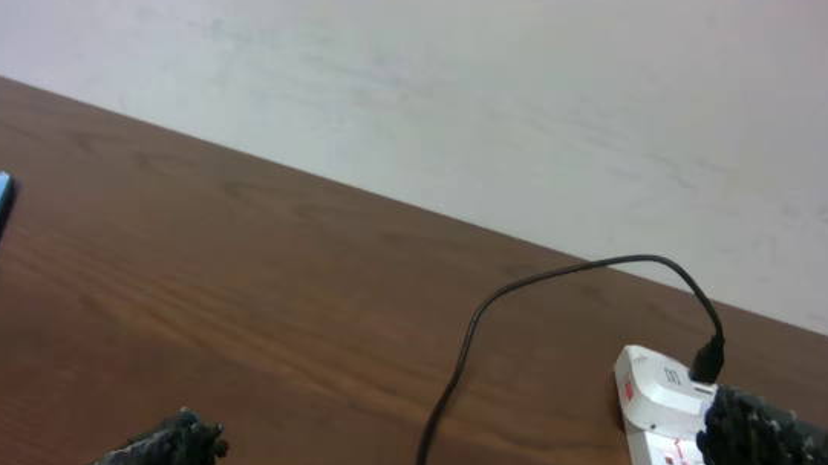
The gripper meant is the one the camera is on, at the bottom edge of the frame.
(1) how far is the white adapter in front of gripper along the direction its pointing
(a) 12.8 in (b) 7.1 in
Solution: b
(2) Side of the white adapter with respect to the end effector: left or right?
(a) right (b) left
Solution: a
